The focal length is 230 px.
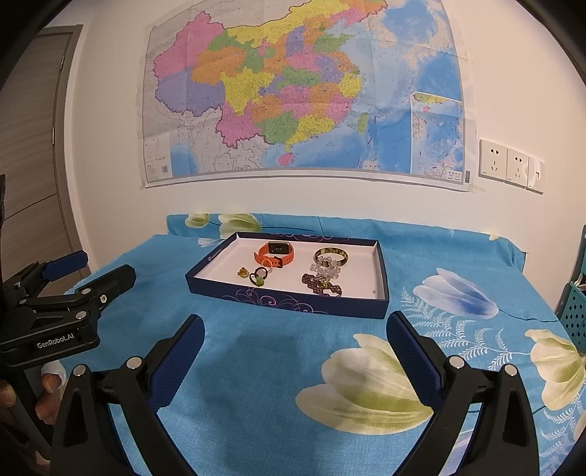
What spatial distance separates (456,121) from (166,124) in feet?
2.480

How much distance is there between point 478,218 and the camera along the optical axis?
0.399 m

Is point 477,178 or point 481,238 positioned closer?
point 477,178

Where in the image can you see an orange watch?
[275, 254]

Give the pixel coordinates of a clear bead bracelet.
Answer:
[326,268]

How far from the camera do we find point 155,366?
6.2 centimetres

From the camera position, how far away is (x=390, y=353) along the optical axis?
21.3cm

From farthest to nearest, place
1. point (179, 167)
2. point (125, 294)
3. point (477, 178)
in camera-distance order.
1. point (179, 167)
2. point (477, 178)
3. point (125, 294)

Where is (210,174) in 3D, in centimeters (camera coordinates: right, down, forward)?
(-22.2, -20.9, 53.9)

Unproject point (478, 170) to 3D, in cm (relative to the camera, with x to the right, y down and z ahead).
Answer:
(41.9, -18.9, 35.4)

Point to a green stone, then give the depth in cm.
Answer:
(258, 278), 34.2 cm

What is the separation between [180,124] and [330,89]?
412mm

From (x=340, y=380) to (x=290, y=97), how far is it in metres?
0.516

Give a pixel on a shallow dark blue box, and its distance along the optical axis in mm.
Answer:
(279, 296), 285 mm

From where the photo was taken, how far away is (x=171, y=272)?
15.04 inches

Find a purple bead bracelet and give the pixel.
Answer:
[322, 285]

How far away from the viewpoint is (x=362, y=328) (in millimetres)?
253

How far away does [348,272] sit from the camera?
0.369 m

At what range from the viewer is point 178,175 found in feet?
1.854

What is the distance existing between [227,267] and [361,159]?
0.350 metres

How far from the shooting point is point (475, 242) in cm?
40.3

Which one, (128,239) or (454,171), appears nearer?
(454,171)
